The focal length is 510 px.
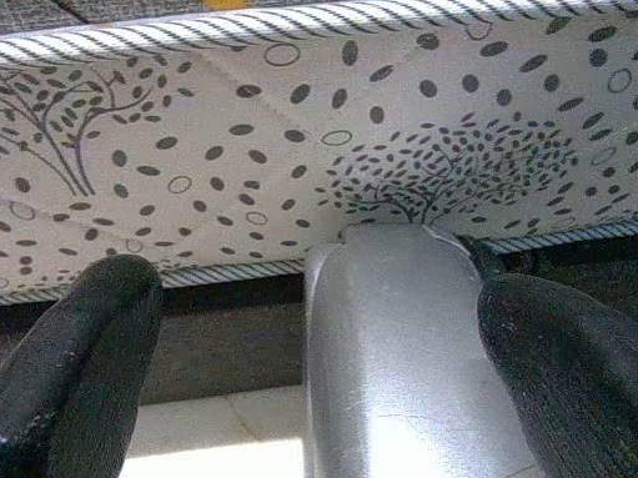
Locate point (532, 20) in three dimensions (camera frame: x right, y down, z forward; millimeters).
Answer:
(63, -65, 156)

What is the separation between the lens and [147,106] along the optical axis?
166 millimetres

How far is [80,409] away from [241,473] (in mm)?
367

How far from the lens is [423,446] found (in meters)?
0.122

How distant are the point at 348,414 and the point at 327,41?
10.6 cm

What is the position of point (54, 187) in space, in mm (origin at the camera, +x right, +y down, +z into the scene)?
(-105, -20, 196)

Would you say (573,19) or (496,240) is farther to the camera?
(496,240)

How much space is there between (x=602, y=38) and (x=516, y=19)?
3.5 centimetres

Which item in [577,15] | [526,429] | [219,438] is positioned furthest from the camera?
[219,438]

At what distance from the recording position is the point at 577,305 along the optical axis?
0.258 ft

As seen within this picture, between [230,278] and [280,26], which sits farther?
[230,278]

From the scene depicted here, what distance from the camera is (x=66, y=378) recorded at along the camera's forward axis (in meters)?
0.059

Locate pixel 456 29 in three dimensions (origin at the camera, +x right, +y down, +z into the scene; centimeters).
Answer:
(4.0, -6.2, 15.4)

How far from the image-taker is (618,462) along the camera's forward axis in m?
0.063

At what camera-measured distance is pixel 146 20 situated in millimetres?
144

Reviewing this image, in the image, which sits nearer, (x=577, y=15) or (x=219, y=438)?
(x=577, y=15)

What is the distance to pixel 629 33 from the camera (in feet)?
0.546

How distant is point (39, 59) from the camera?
0.457 feet

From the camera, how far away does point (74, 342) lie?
0.208ft

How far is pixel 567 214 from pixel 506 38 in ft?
0.439

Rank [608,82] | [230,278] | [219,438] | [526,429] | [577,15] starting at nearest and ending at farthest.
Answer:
1. [526,429]
2. [577,15]
3. [608,82]
4. [230,278]
5. [219,438]

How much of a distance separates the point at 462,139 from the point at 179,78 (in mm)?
109

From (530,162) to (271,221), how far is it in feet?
0.376
